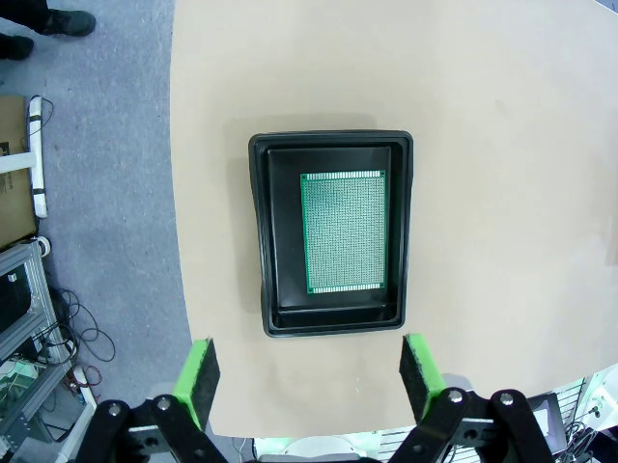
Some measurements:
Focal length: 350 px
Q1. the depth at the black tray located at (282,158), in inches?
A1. 12.0 in.

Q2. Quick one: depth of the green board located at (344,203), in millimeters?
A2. 321 mm.

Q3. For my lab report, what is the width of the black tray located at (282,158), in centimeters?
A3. 13.0 cm.

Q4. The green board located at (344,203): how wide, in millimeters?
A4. 79 mm.

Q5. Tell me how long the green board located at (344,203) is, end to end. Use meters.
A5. 0.119 m.

